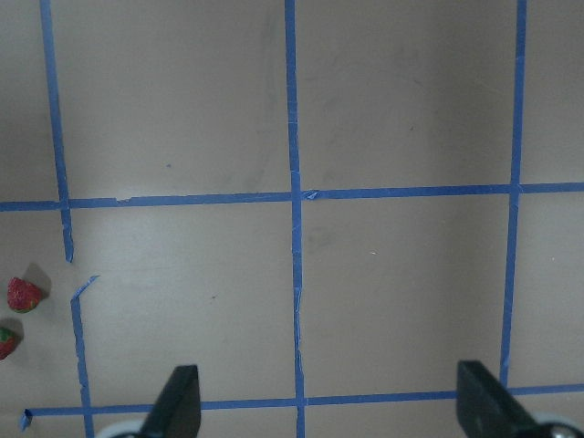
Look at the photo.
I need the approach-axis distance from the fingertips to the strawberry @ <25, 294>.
About 26.4 cm
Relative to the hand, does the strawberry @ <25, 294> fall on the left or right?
Left
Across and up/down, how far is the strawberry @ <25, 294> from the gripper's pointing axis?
Left by 28.8 cm / down by 4.5 cm
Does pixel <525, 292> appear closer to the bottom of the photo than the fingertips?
No
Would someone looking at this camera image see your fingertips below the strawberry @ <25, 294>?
Yes
